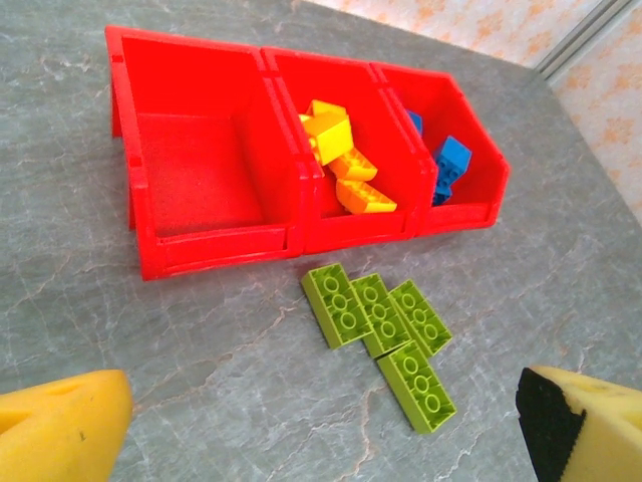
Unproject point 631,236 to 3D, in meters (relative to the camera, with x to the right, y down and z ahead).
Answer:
(0.498, -0.009, 0.616)

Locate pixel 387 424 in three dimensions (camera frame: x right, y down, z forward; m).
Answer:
(0.056, 0.142, 0.306)

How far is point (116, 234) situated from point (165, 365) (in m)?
0.104

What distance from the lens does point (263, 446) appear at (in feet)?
0.864

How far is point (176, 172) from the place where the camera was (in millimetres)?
336

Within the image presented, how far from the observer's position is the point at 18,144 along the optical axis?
0.296 meters

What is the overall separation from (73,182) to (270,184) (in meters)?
0.150

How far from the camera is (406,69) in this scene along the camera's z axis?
42.3cm

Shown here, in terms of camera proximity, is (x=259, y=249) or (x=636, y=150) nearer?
(x=259, y=249)

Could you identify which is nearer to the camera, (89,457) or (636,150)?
(89,457)

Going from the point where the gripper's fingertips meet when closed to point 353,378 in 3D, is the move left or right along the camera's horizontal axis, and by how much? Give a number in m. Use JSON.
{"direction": "right", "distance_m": 0.029}

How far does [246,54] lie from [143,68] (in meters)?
0.083

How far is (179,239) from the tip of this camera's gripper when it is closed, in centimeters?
19.5

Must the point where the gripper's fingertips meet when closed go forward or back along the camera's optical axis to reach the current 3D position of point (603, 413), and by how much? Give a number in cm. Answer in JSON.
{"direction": "back", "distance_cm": 2.8}

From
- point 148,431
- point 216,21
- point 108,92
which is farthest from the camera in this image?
point 216,21

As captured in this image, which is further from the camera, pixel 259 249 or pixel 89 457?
pixel 259 249

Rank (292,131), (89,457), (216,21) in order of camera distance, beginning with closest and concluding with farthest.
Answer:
(89,457), (292,131), (216,21)

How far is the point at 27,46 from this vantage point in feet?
1.117

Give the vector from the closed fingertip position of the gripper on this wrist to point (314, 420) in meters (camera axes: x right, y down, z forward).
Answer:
(-0.002, 0.094, 0.191)

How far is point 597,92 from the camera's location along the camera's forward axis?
29.82 inches

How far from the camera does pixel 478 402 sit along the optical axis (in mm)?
350

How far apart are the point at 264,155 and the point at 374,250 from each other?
0.461 feet

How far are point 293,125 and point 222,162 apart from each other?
88 millimetres

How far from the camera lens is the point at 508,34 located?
2.435ft

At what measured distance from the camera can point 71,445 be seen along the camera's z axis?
0.251ft

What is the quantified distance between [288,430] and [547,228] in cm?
44.5

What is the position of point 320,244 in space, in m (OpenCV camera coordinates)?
(0.004, 0.002, 0.321)
